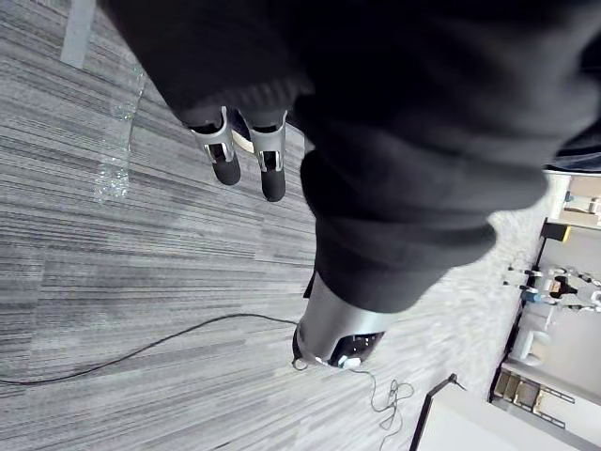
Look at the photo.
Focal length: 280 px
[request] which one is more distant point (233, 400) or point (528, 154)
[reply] It would be point (233, 400).
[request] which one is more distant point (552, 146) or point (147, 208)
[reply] It would be point (147, 208).
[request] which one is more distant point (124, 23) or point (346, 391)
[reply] It would be point (346, 391).
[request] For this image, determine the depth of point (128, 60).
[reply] It's 54.1cm away.
